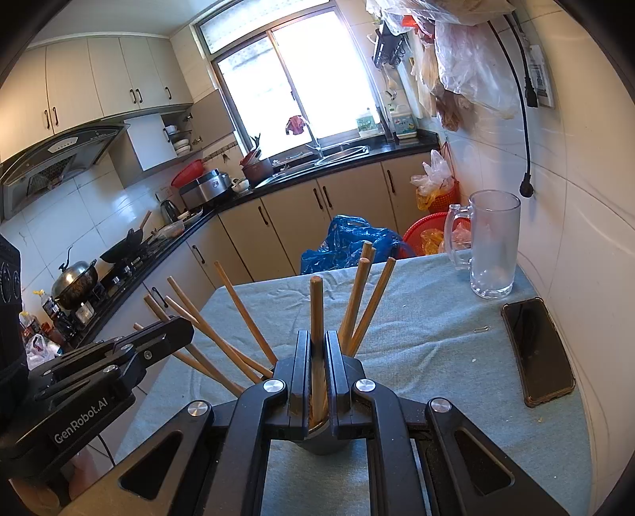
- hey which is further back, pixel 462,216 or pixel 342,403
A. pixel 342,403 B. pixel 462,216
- B
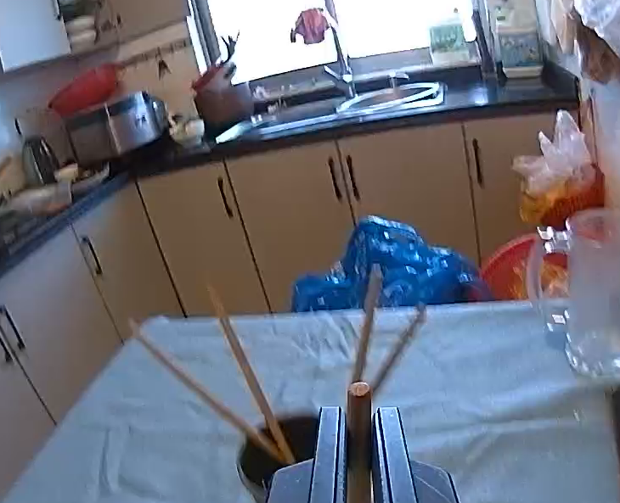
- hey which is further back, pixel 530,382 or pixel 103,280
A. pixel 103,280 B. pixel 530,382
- A
